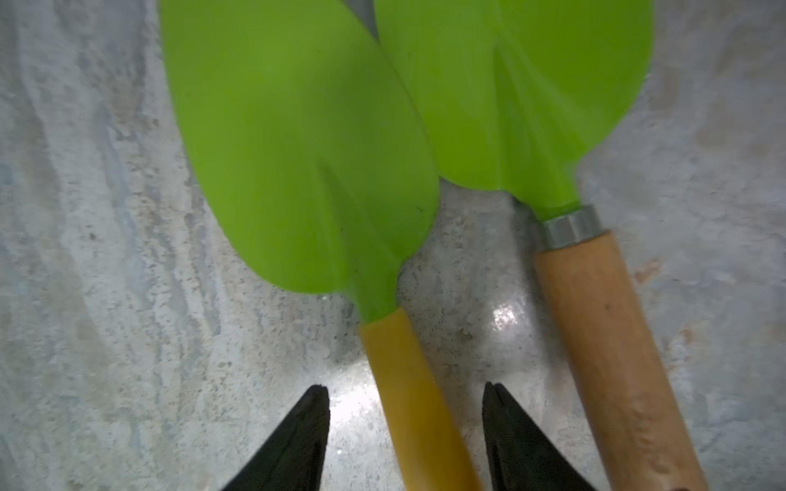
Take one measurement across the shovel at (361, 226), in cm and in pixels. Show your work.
Actual size ≈ 6.4 cm
Edges: (256, 272), (437, 193)
Size in pixels = √((437 − 256)² + (272 − 193)²) = 197 px
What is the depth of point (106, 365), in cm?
10.6
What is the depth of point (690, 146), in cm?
8.4
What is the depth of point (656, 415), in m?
0.070
